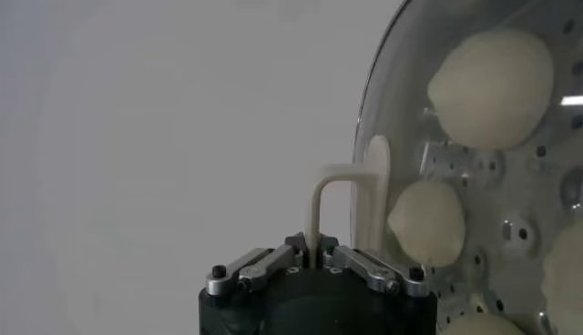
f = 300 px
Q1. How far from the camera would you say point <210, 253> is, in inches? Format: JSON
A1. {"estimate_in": 20.8}

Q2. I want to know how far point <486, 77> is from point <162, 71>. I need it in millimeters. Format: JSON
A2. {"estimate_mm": 438}

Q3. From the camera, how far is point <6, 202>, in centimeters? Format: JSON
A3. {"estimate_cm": 48.6}

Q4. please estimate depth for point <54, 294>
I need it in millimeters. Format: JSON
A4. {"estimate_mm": 518}

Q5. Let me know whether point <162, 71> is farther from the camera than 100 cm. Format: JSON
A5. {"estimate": false}

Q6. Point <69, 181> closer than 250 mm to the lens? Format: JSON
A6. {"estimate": false}

